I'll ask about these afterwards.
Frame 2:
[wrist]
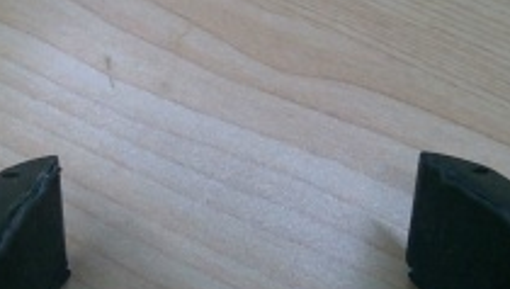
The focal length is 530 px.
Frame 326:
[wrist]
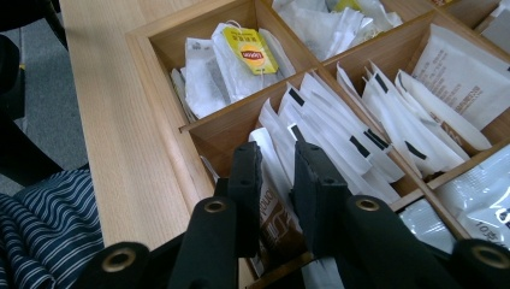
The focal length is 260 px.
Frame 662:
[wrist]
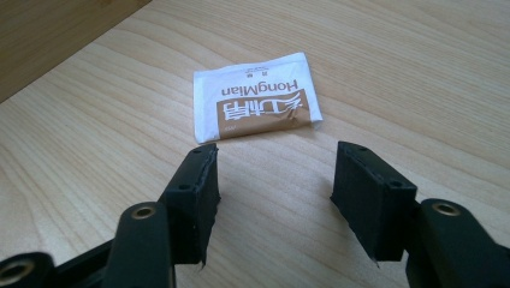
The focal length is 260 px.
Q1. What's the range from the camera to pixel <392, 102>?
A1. I'd say 13 centimetres.

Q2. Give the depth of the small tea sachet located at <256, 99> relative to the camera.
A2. It's about 13 centimetres away.

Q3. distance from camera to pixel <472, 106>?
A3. Its depth is about 13 centimetres.

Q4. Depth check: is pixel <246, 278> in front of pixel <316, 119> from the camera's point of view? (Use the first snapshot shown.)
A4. yes

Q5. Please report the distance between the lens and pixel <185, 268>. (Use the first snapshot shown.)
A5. Its depth is about 10 centimetres.

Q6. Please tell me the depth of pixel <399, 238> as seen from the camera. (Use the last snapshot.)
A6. It's about 7 centimetres away.

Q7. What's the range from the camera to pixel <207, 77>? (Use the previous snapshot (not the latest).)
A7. I'd say 15 centimetres.

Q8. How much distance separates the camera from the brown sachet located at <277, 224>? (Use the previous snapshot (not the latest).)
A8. The depth is 11 centimetres.

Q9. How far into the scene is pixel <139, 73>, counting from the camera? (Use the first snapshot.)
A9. Estimated at 13 centimetres.

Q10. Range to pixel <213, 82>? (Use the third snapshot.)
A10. Roughly 14 centimetres from the viewpoint.

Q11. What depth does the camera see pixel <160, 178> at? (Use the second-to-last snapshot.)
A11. 19 centimetres.

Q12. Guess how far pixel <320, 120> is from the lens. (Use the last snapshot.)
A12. Roughly 12 centimetres.

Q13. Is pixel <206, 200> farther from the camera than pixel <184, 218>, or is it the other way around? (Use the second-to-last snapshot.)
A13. Pixel <184, 218> is further.

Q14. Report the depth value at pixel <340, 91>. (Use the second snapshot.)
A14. Roughly 12 centimetres.

